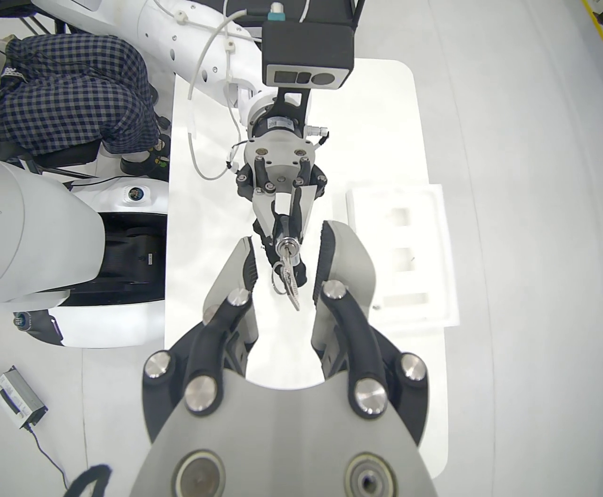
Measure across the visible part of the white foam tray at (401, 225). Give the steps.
True size ~ 29.9 cm
Edges: (393, 187), (411, 329)
Size in the image = sqrt((411 - 393)**2 + (329 - 187)**2) = 143 px
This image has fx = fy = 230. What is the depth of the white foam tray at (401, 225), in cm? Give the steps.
Depth = focal length * true size / size in the image = 230 * 29.9 / 143 = 48.1 cm
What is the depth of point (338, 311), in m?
0.079
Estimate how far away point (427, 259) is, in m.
0.467
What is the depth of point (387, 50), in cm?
129.2
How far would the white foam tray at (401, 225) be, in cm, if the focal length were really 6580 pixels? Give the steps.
Depth = focal length * true size / size in the image = 6580 * 29.9 / 143 = 1375.8 cm
